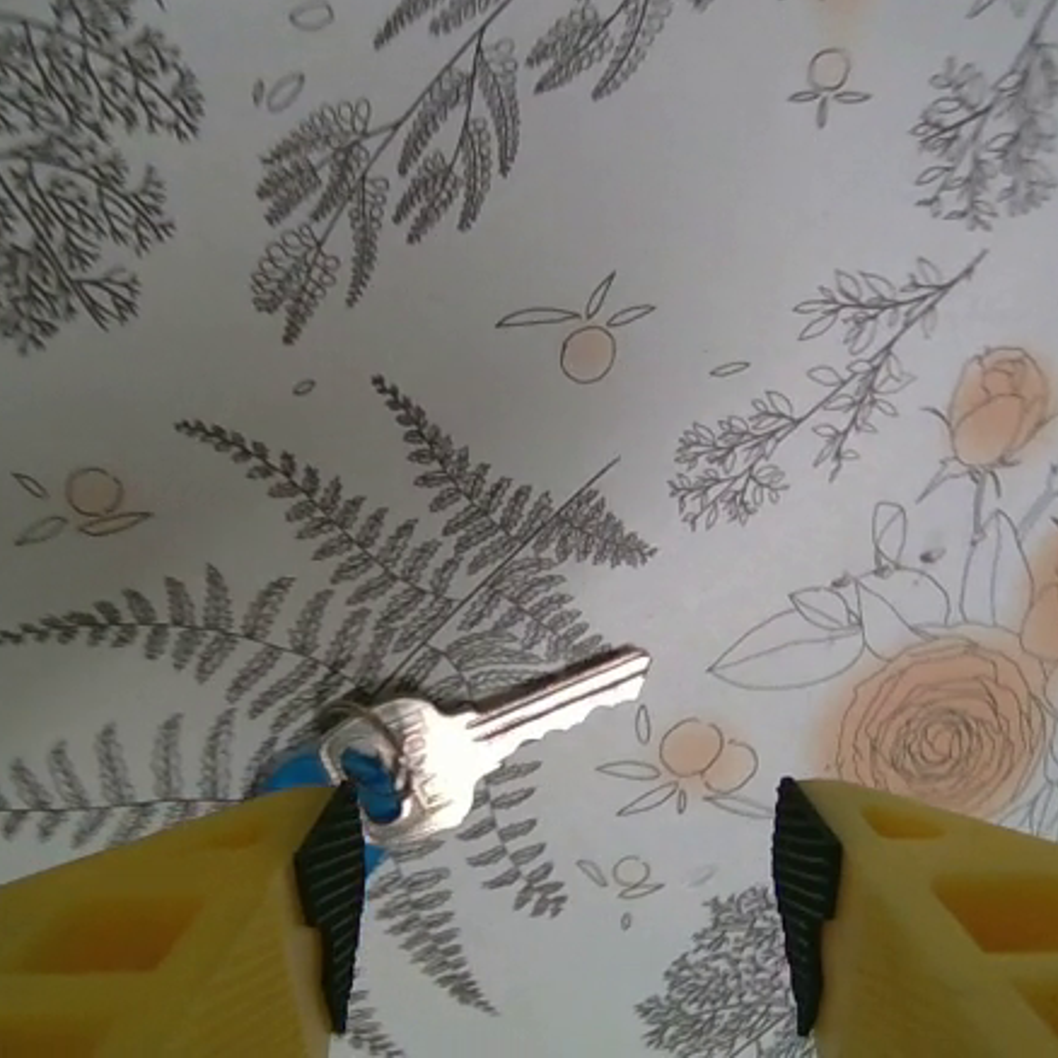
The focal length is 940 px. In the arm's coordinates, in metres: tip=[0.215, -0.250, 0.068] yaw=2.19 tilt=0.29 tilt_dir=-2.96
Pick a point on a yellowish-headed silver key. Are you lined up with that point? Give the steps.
Yellowish-headed silver key: at (450, 750)
Where the gripper would land: (522, 636)
Error right in the picture ≈ -0.012 m
Error up in the picture ≈ -0.018 m
Picture right, in the arm's axes = (cos(yaw), sin(yaw)) = (cos(2.19), sin(2.19)) = (-0.580, 0.814)
Picture up, in the arm's axes = (-sin(yaw), cos(yaw)) = (-0.814, -0.580)
Move = error right · picture right + error up · picture up = -0.012 · (-0.580, 0.814) + (-0.018) · (-0.814, -0.580) = (0.022, 0.001) m
Goal = tip + move = (0.215, -0.250) + (0.022, 0.001) = (0.237, -0.249) m
Length of the move = √(0.022² + 0.001²) = 0.022 m
Lined up (within 0.02 m)? 0.022 ≥ 0.02, so no
